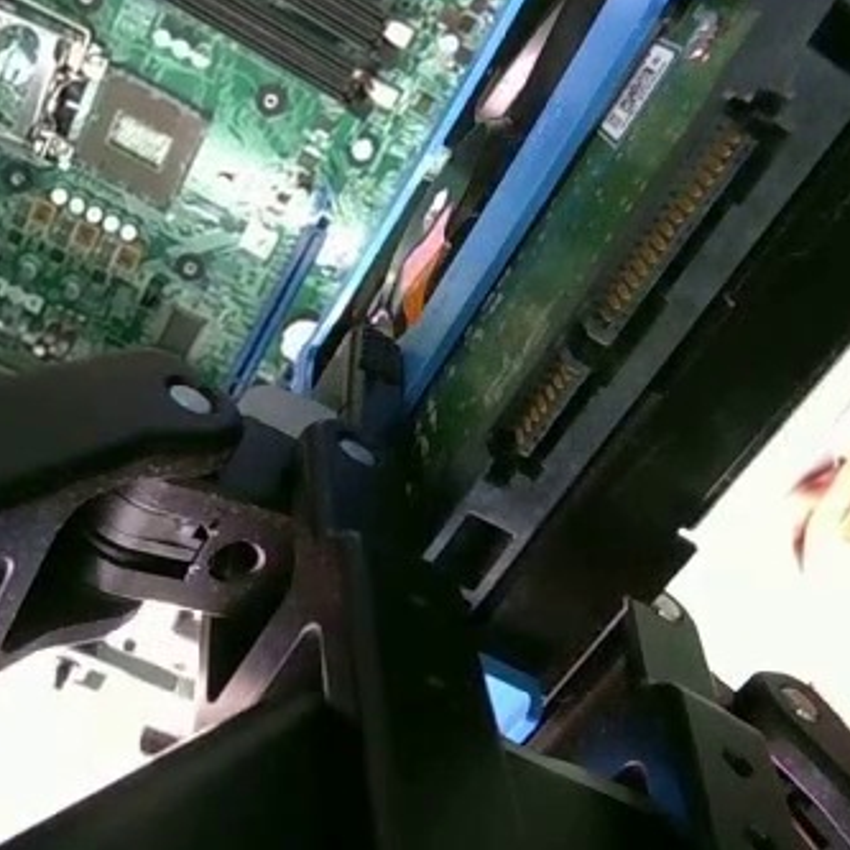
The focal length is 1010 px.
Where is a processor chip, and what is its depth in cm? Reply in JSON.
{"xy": [141, 136], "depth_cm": 38.9}
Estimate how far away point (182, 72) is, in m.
0.379
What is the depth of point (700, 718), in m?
0.103
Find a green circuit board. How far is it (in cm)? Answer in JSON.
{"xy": [159, 241], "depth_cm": 41.2}
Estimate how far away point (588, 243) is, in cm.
12.3
